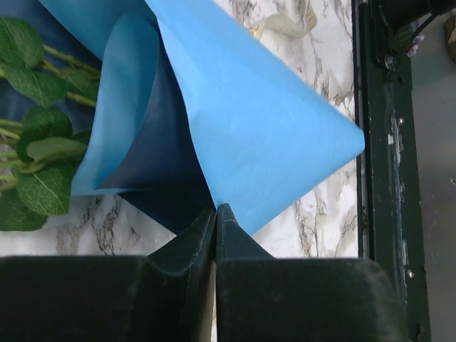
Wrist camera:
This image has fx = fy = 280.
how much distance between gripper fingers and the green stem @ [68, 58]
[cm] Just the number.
15.9
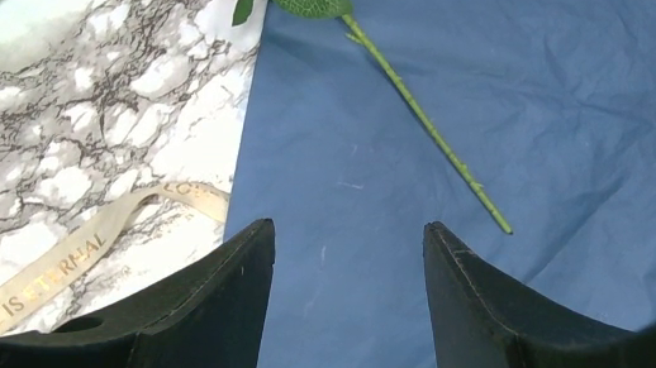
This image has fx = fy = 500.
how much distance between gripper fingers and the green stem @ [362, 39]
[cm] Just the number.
22.4
